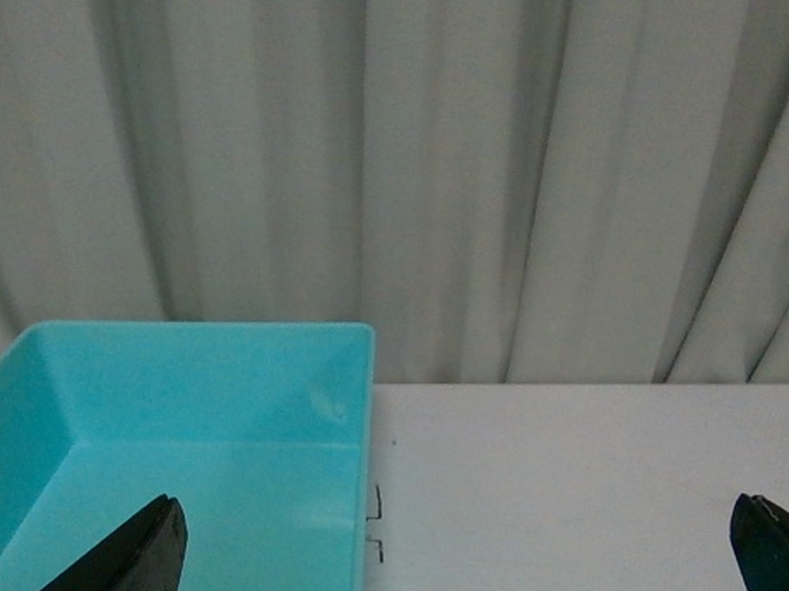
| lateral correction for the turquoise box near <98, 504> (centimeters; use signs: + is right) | -20.4 |
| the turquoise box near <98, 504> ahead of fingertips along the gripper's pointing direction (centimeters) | 27.3 |
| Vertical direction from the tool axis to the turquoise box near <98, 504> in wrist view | down |
